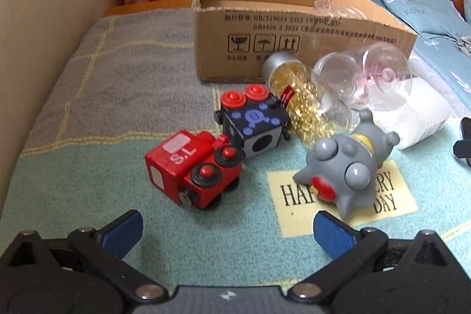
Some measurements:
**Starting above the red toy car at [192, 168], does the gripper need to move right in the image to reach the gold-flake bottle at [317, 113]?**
Yes.

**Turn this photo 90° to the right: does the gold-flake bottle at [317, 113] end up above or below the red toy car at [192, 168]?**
Below.

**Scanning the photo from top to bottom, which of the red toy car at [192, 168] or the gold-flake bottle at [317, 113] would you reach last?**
The red toy car.

